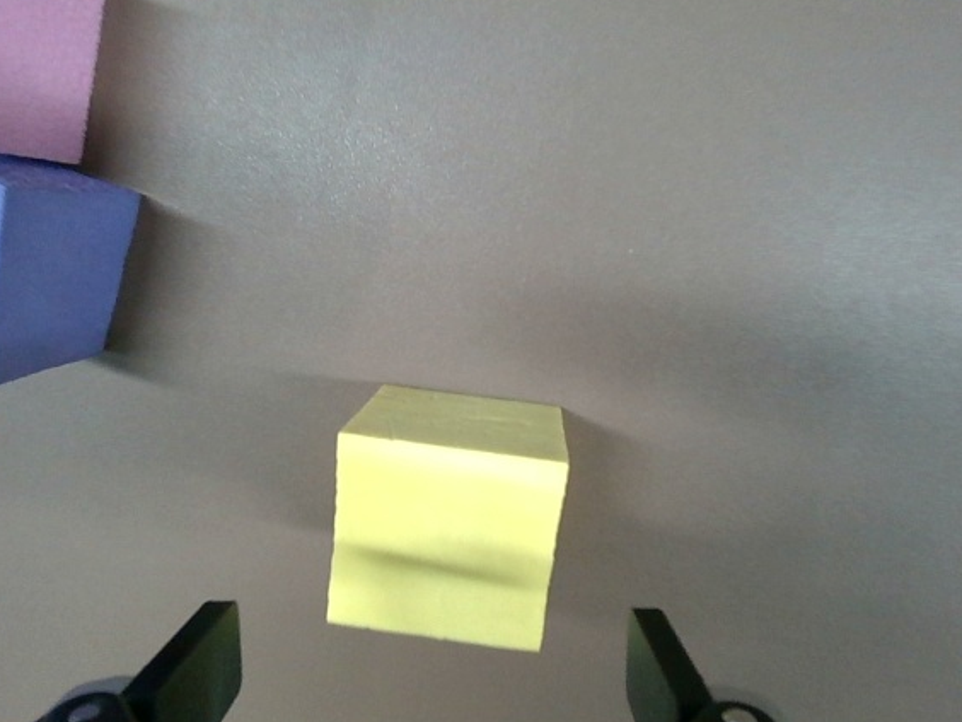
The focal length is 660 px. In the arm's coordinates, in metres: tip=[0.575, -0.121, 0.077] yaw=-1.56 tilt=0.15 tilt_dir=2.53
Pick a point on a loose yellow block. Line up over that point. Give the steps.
Loose yellow block: at (449, 518)
Spot straight below the gripper: (447, 590)
Error right in the image ≈ 0.001 m
Error up in the image ≈ 0.022 m
Image right, in the arm's axes = (cos(yaw), sin(yaw)) = (cos(-1.56), sin(-1.56)) = (0.011, -1.000)
Image up, in the arm's axes = (-sin(yaw), cos(yaw)) = (1.000, 0.011)
Move = error right * image right + error up * image up = 0.001 * (0.011, -1.000) + 0.022 * (1.000, 0.011) = (0.022, -0.001) m
Target = tip + move = (0.575, -0.121) + (0.022, -0.001) = (0.597, -0.122) m
Distance to move = sqrt(0.022^2 + (-0.001)^2) = 0.022 m
Lined up before the move (within 0.02 m)? 0.022 >= 0.02, so no
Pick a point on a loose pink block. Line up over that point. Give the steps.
Loose pink block: at (11, 60)
Spot straight below the gripper: (447, 590)
Error right in the image ≈ -0.125 m
Error up in the image ≈ 0.151 m
Image right, in the arm's axes = (cos(yaw), sin(yaw)) = (cos(-1.56), sin(-1.56)) = (0.011, -1.000)
Image up, in the arm's axes = (-sin(yaw), cos(yaw)) = (1.000, 0.011)
Move = error right * image right + error up * image up = -0.125 * (0.011, -1.000) + 0.151 * (1.000, 0.011) = (0.150, 0.127) m
Target = tip + move = (0.575, -0.121) + (0.150, 0.127) = (0.725, 0.006) m
Distance to move = sqrt(0.150^2 + 0.127^2) = 0.197 m
Lined up before the move (within 0.02 m)? 0.197 >= 0.02, so no
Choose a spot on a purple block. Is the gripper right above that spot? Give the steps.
Purple block: at (17, 263)
Spot straight below the gripper: (447, 590)
Error right in the image ≈ -0.121 m
Error up in the image ≈ 0.094 m
Image right, in the arm's axes = (cos(yaw), sin(yaw)) = (cos(-1.56), sin(-1.56)) = (0.011, -1.000)
Image up, in the arm's axes = (-sin(yaw), cos(yaw)) = (1.000, 0.011)
Move = error right * image right + error up * image up = -0.121 * (0.011, -1.000) + 0.094 * (1.000, 0.011) = (0.093, 0.122) m
Target = tip + move = (0.575, -0.121) + (0.093, 0.122) = (0.668, 0.001) m
Distance to move = sqrt(0.093^2 + 0.122^2) = 0.153 m
Lined up (within 0.02 m)? 0.153 >= 0.02, so no
